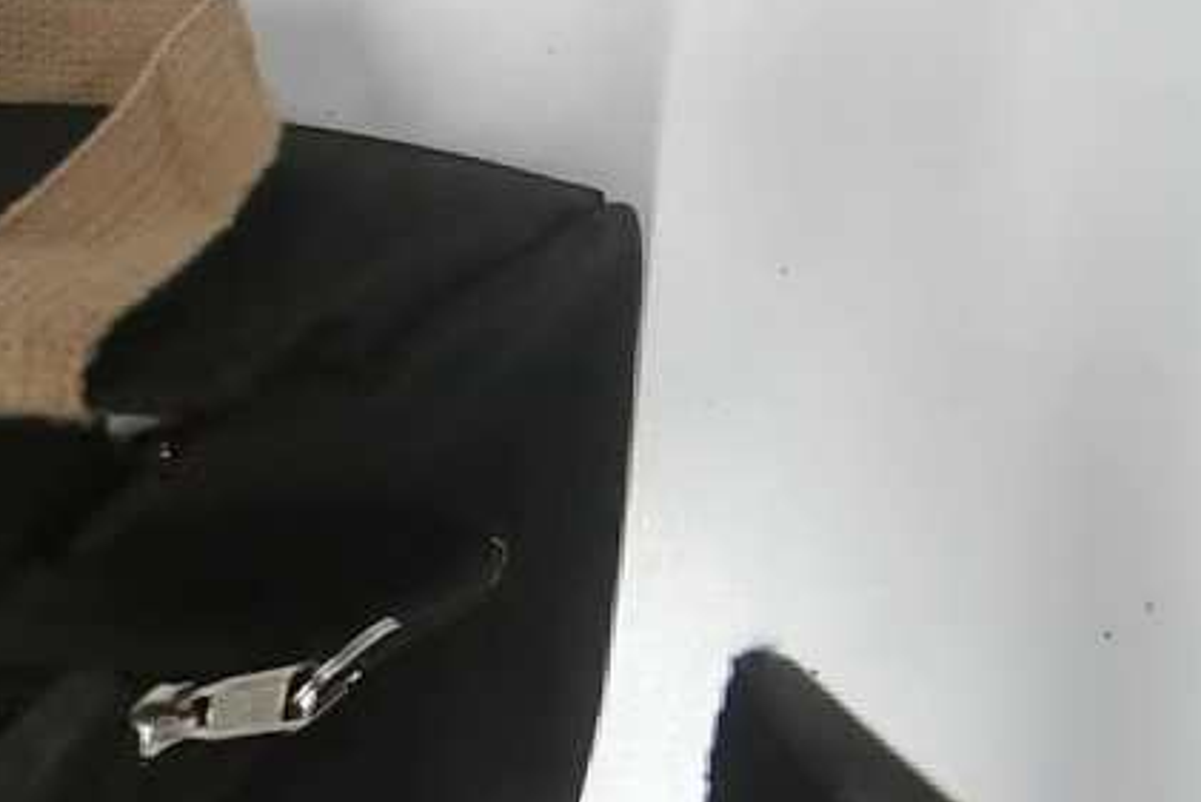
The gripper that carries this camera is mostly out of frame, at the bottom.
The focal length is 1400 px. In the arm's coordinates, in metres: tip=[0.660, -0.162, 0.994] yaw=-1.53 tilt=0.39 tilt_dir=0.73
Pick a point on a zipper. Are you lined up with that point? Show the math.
Zipper: pixel (258, 694)
Going straight down, the gripper lands at: (640, 477)
Error right in the image ≈ -0.035 m
Error up in the image ≈ -0.010 m
Image right, in the arm's axes = (cos(yaw), sin(yaw)) = (cos(-1.53), sin(-1.53)) = (0.041, -0.999)
Image up, in the arm's axes = (-sin(yaw), cos(yaw)) = (0.999, 0.041)
Move = error right × image right + error up × image up = -0.035 × (0.041, -0.999) + (-0.010) × (0.999, 0.041) = (-0.011, 0.035) m
New position = tip + move = (0.660, -0.162) + (-0.011, 0.035) = (0.649, -0.127) m
Length of the move = √((-0.011)² + 0.035²) = 0.037 m
Lined up (within 0.02 m)? 0.037 ≥ 0.02, so no
